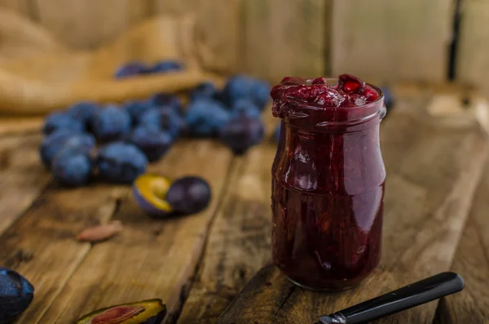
I'm wondering how far the halved plum near x=152, y=194 is from the plum jam inside jar near x=328, y=180. Measure in mm.
Answer:
171 mm
Would a ruler show the halved plum near x=152, y=194 as wider than 10 mm?
Answer:
Yes
Would the plum jam inside jar near x=328, y=180 go between two walls 30 mm apart?
Answer:
No
Does the jar neck near x=333, y=117 or the blue plum near x=63, y=143 sit farther from the camera?
Answer:
The blue plum
What would a ruler say the jar neck near x=333, y=117 is, lengthwise (mm)?
Answer:
55 mm
Longest side of the blue plum near x=63, y=143 — how long (mm)?
Answer:
45 mm
The length of the plum jam inside jar near x=328, y=180 is what (mm)?
Answer:
117 mm
